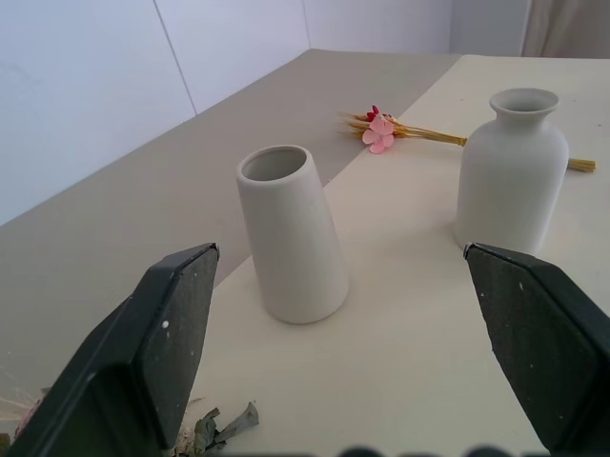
Give an estimate of the distance between the spot at [418, 289] and the spot at [519, 120]. (Unit: m) Return JSON. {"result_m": 0.157}
distance camera the spot at [131, 318]
(Unit: m) Return JSON. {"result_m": 0.064}
checking depth order, the spot at [161, 42] or the spot at [519, 120] nearer the camera? Return JSON. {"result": "spot at [519, 120]"}
Is the spot at [505, 108] more remote from the camera than the spot at [418, 289]? Return JSON. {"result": false}
Which one is more distant from the lens: the spot at [311, 237] or the spot at [19, 96]? Return JSON. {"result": "spot at [19, 96]"}
